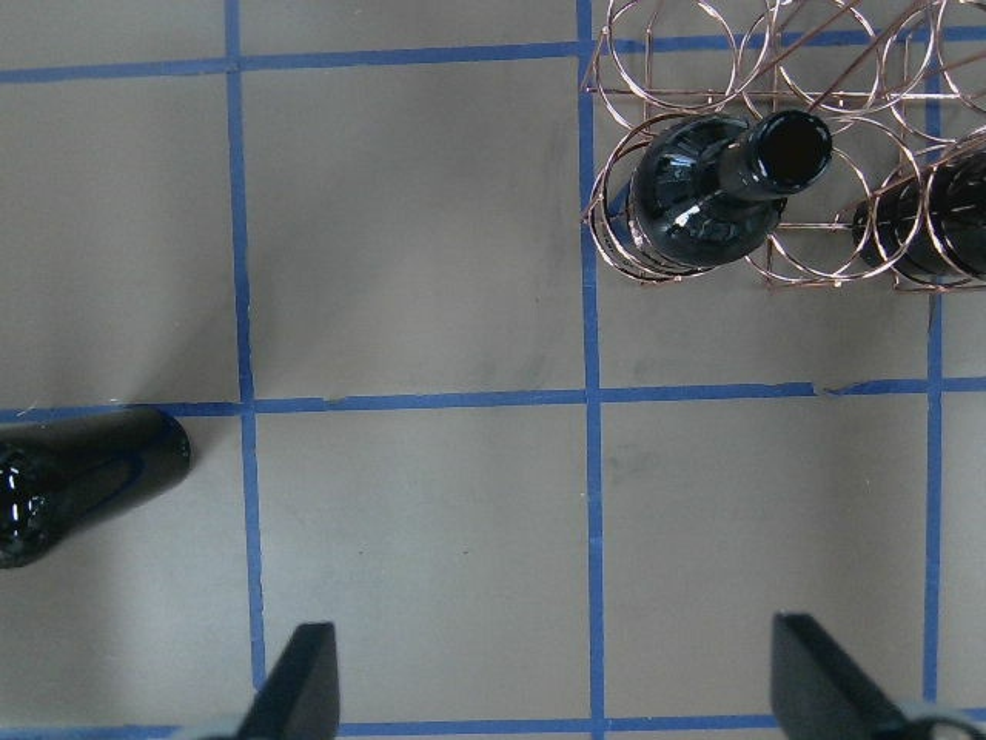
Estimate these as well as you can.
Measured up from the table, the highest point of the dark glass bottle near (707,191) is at 25.4 cm.
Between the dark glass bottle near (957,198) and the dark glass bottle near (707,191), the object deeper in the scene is the dark glass bottle near (957,198).
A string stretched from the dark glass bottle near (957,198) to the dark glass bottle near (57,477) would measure 48.1 cm.
